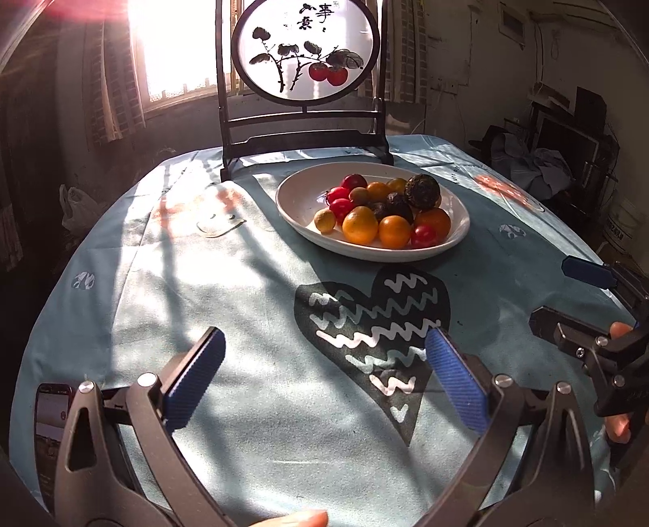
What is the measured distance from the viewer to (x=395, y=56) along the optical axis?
731 mm

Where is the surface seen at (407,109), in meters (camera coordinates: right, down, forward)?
(0.415, -0.737, 1.035)

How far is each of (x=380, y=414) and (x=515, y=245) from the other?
0.284 metres

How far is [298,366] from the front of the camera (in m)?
0.175

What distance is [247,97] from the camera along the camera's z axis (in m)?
0.894

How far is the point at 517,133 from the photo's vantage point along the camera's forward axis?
1.019 meters

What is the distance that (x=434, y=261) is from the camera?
26.1cm

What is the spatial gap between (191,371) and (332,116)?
0.536m

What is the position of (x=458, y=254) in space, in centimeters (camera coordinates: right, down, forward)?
(16.1, -0.3, 26.9)

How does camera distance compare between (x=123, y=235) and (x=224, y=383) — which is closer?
(x=224, y=383)

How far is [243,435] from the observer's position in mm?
129

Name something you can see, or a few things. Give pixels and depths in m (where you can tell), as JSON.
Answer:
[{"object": "phone", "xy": [51, 430]}, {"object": "white plate", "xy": [296, 195], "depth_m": 0.343}, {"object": "round painted screen", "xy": [304, 53], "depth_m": 0.380}]

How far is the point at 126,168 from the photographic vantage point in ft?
2.997

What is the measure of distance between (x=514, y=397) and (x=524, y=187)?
3.737 feet

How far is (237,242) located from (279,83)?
373 millimetres

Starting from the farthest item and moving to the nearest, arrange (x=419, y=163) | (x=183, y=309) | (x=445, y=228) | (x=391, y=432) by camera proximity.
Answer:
(x=419, y=163) → (x=445, y=228) → (x=183, y=309) → (x=391, y=432)

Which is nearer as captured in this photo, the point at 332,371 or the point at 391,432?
the point at 391,432

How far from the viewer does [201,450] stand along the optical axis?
0.377 feet
